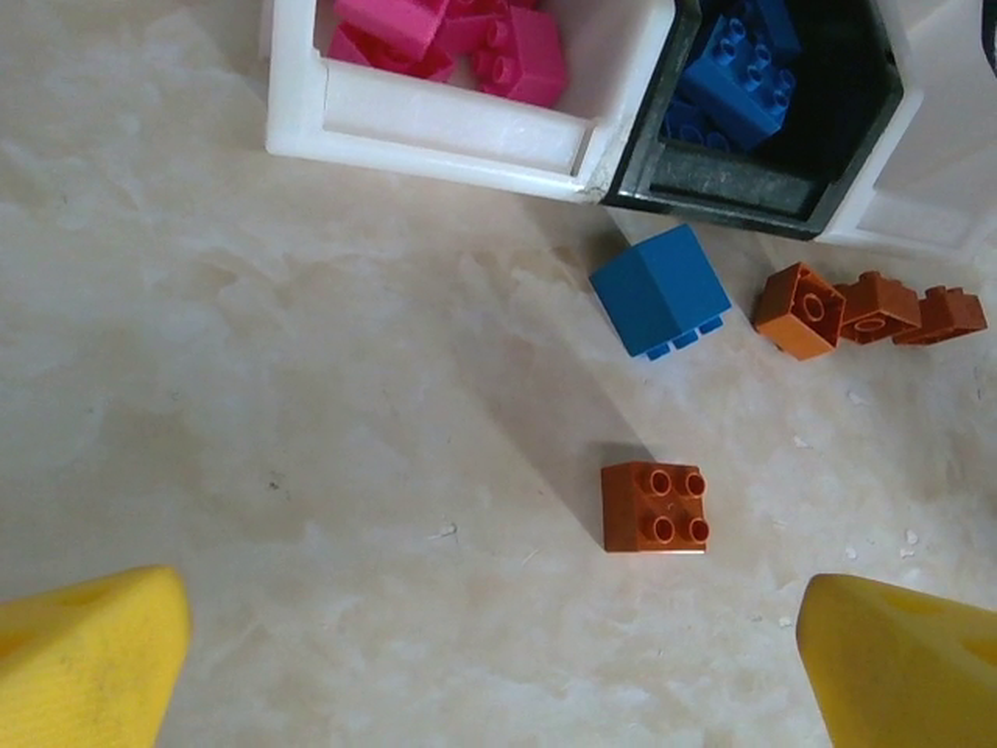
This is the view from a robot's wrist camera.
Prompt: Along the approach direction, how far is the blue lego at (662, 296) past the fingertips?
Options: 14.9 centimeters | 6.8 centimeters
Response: 14.9 centimeters

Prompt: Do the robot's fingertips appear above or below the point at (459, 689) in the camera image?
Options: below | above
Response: above

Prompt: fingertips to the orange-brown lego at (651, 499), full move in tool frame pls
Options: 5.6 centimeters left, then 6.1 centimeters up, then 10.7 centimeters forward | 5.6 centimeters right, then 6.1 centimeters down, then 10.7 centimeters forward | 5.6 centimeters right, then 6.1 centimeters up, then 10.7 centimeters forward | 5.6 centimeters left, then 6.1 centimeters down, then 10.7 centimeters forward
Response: 5.6 centimeters right, then 6.1 centimeters down, then 10.7 centimeters forward

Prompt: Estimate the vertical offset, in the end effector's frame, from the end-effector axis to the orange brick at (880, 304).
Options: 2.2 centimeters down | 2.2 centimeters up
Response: 2.2 centimeters down

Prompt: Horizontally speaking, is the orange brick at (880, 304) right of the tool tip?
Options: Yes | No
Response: Yes

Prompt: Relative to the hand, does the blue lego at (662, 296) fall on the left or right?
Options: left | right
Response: right

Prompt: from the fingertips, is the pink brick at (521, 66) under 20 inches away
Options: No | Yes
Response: Yes

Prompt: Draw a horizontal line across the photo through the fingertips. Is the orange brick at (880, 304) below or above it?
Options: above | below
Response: above

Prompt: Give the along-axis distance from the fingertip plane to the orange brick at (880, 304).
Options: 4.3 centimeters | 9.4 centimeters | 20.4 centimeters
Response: 20.4 centimeters

